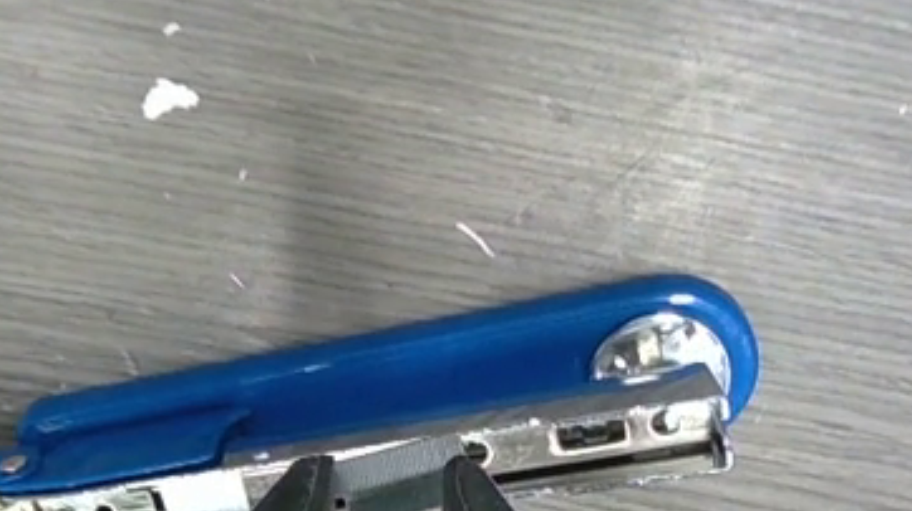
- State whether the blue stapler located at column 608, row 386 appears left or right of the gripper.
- Going by the photo, right.
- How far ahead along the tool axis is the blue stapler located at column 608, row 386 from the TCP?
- 3.4 centimeters.
